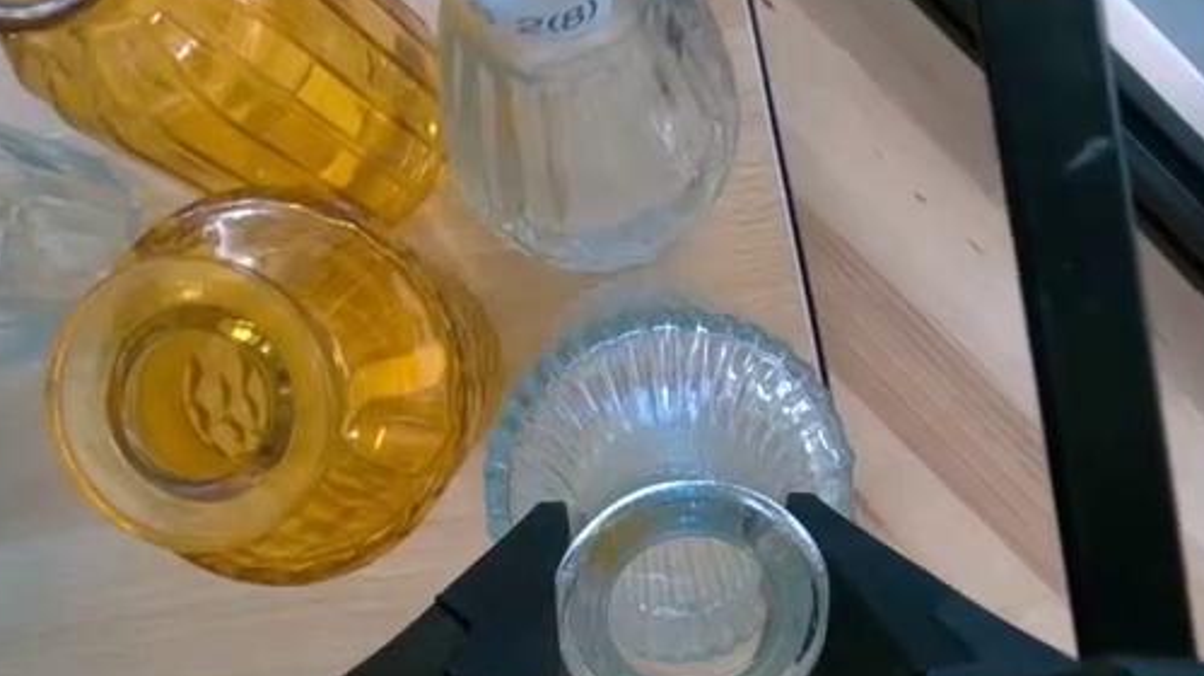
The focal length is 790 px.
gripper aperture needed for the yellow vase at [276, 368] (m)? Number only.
0.062
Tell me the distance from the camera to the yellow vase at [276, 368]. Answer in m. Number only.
0.118
